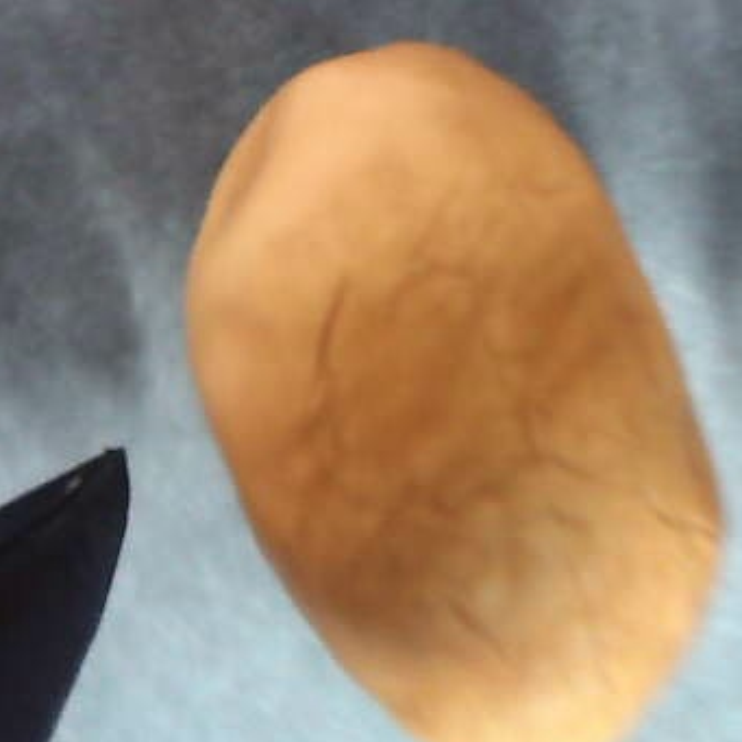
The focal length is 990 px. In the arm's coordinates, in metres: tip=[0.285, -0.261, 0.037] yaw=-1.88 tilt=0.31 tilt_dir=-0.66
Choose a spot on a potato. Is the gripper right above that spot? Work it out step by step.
Potato: at (453, 410)
Where the gripper would land: (464, 477)
Offset right in the picture ~ -0.003 m
Offset up in the picture ~ 0.014 m
Picture right, in the arm's axes = (cos(yaw), sin(yaw)) = (cos(-1.88), sin(-1.88)) = (-0.304, -0.953)
Picture up, in the arm's axes = (-sin(yaw), cos(yaw)) = (0.953, -0.304)
Move = offset right * picture right + offset up * picture up = -0.003 * (-0.304, -0.953) + 0.014 * (0.953, -0.304) = (0.014, -0.001) m
New position = tip + move = (0.285, -0.261) + (0.014, -0.001) = (0.299, -0.262) m
Distance to move = sqrt(0.014**2 + (-0.001)**2) = 0.014 m
Lined up (within 0.02 m)? 0.014 < 0.02, so yes
